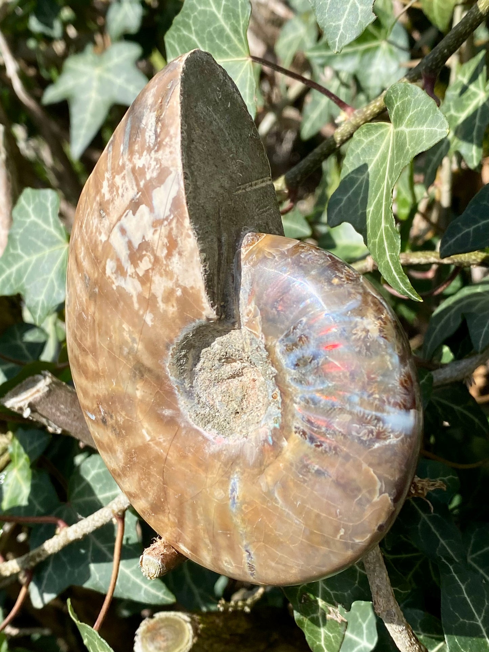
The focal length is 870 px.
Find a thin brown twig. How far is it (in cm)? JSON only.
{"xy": [114, 571], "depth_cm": 25.1}
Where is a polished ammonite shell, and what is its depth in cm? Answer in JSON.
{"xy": [230, 347], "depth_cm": 19.9}
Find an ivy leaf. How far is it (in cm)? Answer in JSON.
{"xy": [382, 173], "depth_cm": 23.4}
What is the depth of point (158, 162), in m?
0.188
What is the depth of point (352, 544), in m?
0.188
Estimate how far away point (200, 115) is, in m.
0.192
